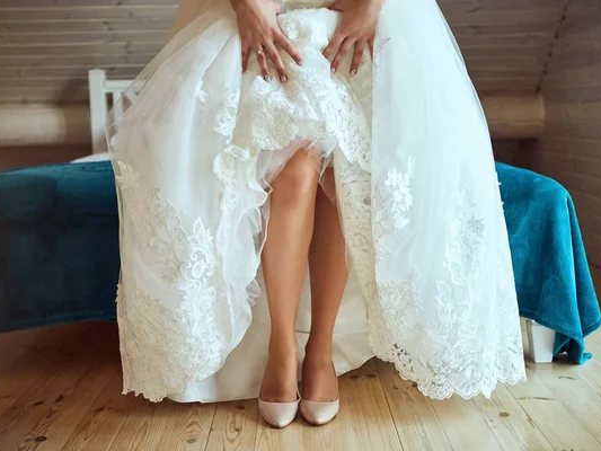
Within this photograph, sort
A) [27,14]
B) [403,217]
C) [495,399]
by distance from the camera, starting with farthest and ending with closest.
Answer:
[27,14], [495,399], [403,217]

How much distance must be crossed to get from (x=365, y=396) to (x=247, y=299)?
348 millimetres

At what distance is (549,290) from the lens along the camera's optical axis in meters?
1.36

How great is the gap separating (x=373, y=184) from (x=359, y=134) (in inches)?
3.7

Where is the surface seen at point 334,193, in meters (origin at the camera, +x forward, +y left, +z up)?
(1.17, -0.06, 0.06)

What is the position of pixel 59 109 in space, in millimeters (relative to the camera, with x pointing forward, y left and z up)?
(2787, 1044, 500)

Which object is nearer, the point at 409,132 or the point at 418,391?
the point at 409,132

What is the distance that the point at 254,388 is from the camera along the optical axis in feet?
4.26

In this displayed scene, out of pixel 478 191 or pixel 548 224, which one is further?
pixel 548 224

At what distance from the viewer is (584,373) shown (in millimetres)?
1383

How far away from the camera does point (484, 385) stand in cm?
110

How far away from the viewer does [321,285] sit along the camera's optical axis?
1.21m

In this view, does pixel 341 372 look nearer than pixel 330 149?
No

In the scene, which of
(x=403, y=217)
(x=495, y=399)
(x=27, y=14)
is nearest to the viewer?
(x=403, y=217)

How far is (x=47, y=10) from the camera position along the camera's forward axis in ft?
7.79

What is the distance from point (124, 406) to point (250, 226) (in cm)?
48

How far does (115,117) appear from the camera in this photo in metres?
1.18

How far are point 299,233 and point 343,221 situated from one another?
8 centimetres

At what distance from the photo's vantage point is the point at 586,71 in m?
2.29

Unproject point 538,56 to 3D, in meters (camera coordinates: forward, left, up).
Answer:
(2.59, -0.97, 0.69)

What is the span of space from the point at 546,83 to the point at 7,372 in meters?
2.29

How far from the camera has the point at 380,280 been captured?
42.3 inches

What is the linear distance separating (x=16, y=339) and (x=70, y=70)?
4.43 feet
